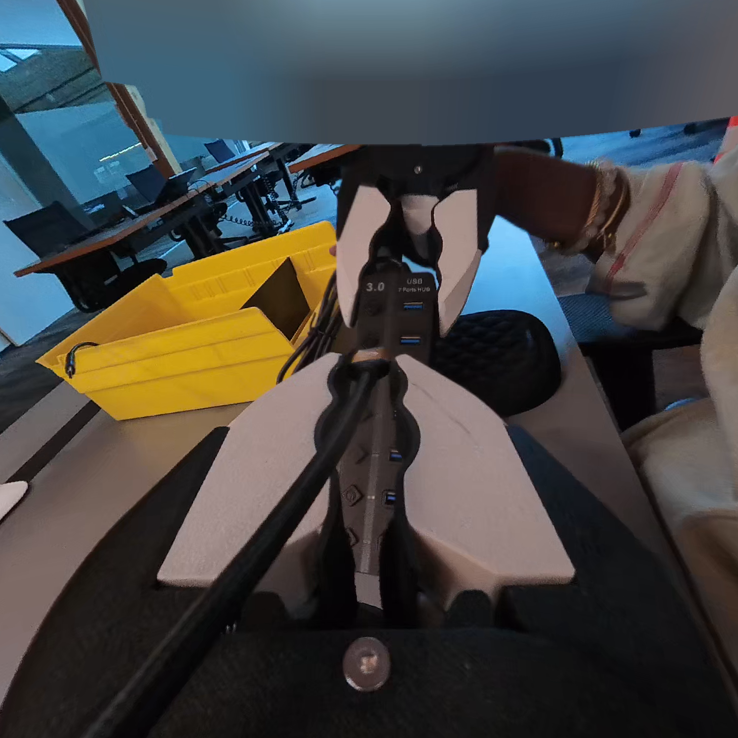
1. Depth of the spot at <619, 271> from the viewer (centimetres)?
Around 32.1 cm.
2. Depth of the spot at <23, 391> from the viewer (centimetres)?
Around 305.1 cm.
3. Depth of the spot at <131, 213> from the viewer (centimetres)?
Around 257.7 cm.
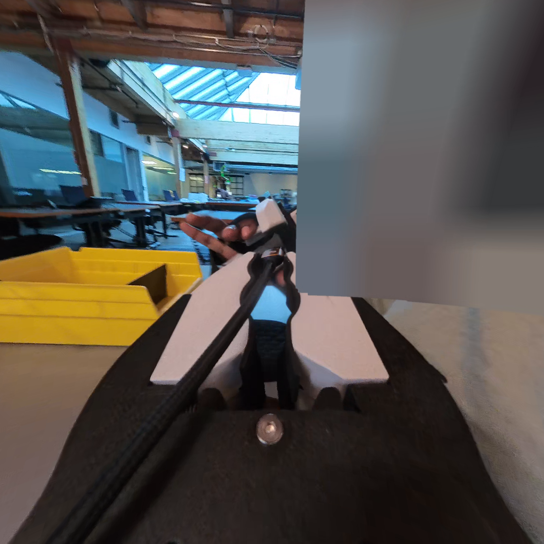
4. Depth of the grey table at <44, 397> from the viewer (centimetres)?
Around 24.7 cm.
5. Depth of the spot at <458, 337> from the viewer (centimetres)?
Around 18.3 cm.
6. Depth of the yellow bin at <88, 294> from the viewer (centimetres)?
Around 29.9 cm.
